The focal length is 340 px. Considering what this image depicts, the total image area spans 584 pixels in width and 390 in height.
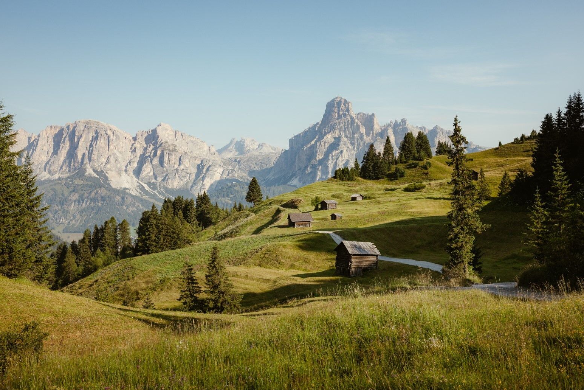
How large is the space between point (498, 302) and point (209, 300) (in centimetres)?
3039

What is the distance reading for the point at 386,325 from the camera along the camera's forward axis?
25.6 ft

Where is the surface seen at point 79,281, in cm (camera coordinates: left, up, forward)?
(4591, -1870, 7416)

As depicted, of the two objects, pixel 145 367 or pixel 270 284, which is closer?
pixel 145 367

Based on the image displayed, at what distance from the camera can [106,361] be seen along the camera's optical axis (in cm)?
720

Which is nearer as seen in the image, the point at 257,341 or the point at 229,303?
the point at 257,341

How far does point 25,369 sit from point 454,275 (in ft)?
116

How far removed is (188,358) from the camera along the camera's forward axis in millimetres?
7113

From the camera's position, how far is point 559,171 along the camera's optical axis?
40.7 m

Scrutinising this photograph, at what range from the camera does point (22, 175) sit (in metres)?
44.2

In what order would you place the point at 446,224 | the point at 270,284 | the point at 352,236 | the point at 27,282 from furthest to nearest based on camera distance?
the point at 352,236
the point at 270,284
the point at 446,224
the point at 27,282

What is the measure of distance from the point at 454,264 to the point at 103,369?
39033 millimetres

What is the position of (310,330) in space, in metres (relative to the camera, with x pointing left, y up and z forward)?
(-0.45, -3.29, 8.33)

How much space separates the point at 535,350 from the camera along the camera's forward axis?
6.07 m

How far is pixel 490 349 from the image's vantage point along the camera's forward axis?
6019 millimetres

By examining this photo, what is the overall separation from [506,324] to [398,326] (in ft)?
7.37

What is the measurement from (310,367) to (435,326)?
127 inches

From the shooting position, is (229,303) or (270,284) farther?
(270,284)

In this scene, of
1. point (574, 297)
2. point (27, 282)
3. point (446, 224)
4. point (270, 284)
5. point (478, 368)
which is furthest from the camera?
point (270, 284)

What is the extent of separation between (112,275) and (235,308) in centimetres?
4571

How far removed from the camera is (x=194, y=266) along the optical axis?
214 ft

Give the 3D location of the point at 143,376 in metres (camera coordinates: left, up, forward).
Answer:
(2.75, -3.36, 6.36)

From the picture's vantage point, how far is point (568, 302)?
878cm
